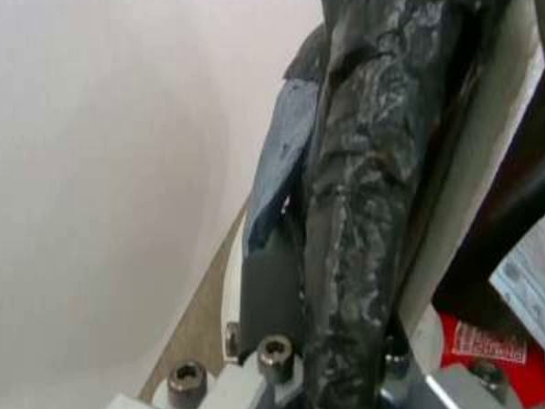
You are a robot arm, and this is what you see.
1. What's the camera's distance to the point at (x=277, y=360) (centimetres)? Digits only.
9.8
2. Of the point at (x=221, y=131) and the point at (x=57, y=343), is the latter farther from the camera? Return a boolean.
False
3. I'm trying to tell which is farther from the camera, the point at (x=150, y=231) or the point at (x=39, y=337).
point at (x=150, y=231)
